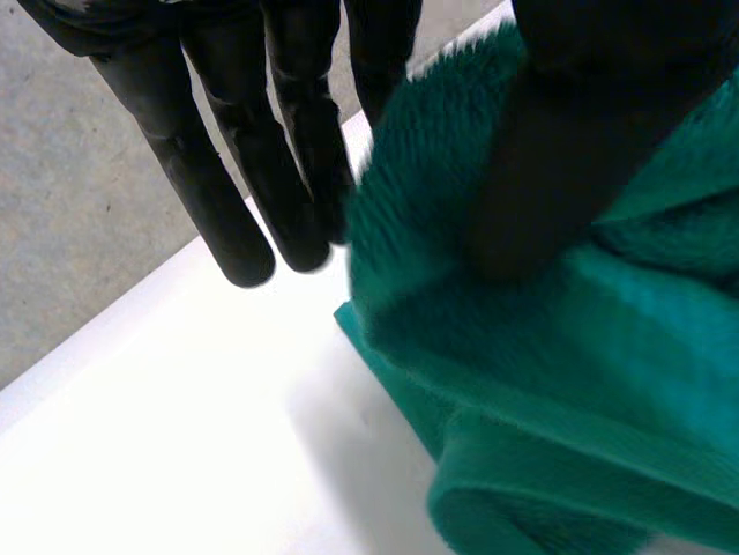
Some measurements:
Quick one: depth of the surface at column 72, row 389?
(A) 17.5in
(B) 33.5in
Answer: (A) 17.5in
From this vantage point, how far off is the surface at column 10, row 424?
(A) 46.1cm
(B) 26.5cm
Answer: (A) 46.1cm
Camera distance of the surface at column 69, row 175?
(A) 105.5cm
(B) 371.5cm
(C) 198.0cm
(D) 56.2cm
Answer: (D) 56.2cm
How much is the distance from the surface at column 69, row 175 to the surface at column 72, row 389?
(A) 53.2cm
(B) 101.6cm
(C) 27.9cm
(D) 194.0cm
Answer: (C) 27.9cm
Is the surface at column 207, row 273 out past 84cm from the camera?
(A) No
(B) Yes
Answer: (A) No
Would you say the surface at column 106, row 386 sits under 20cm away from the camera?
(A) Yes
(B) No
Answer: (B) No
